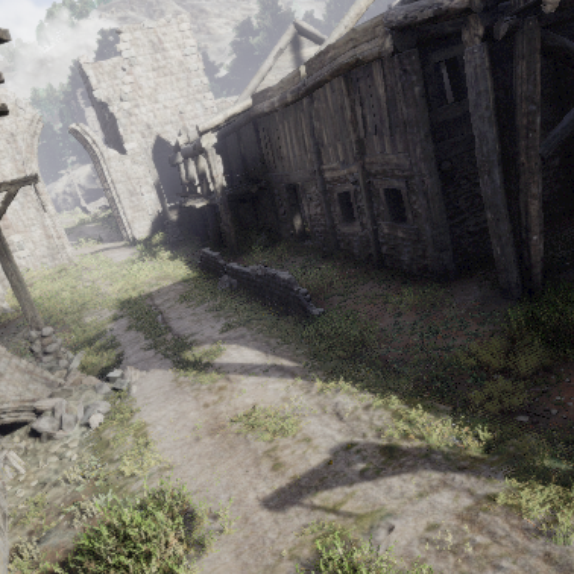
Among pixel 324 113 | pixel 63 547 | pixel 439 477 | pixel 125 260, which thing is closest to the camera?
pixel 439 477

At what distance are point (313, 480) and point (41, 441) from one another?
19.0 ft

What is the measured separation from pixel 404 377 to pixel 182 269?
45.1 feet

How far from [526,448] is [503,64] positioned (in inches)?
377

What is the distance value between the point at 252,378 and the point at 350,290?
457 cm

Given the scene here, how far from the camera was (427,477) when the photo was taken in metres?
5.44

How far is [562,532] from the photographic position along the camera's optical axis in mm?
4311

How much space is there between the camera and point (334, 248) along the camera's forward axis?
16.3 meters

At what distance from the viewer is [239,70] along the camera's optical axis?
65423mm

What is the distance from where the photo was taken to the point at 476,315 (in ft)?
31.3

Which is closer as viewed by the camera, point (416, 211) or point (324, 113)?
point (416, 211)

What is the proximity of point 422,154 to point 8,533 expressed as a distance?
418 inches

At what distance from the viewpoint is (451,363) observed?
7929mm

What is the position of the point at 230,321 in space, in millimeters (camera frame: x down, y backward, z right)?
(893, -11894, -1396)

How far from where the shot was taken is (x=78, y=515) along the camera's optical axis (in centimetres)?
658

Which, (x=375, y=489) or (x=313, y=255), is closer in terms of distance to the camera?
(x=375, y=489)

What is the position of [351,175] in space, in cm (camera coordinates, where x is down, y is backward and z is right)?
(-312, -1441, 186)

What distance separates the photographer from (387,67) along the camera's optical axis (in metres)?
11.6

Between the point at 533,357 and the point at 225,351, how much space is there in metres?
6.07

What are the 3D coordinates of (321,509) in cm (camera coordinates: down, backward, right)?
(259, -539, 40)

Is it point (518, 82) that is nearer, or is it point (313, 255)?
point (518, 82)

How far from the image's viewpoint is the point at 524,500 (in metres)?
4.70

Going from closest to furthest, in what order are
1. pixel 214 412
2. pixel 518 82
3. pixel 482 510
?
pixel 482 510, pixel 214 412, pixel 518 82
